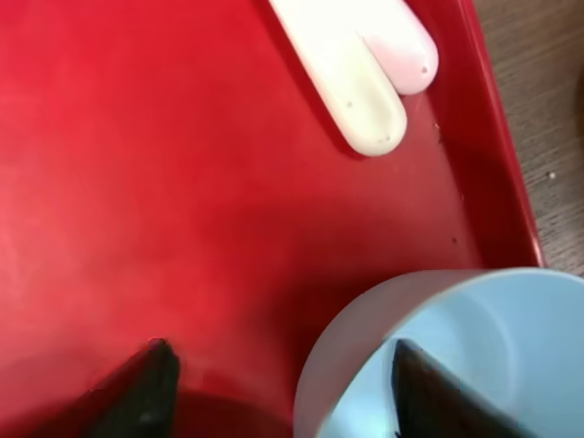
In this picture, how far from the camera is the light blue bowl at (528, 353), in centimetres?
15.3
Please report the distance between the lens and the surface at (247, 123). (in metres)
0.130
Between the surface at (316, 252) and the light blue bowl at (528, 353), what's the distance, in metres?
0.093
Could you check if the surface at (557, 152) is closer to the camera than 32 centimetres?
Yes
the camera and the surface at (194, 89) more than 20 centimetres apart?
No
